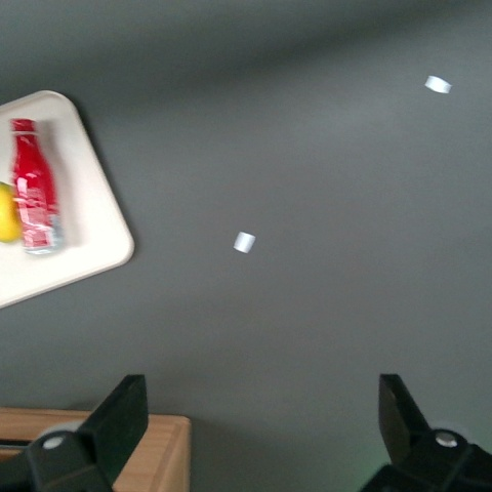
> Looking at this picture, how long is the bottle near x=36, y=199?
roughly 18.9 centimetres
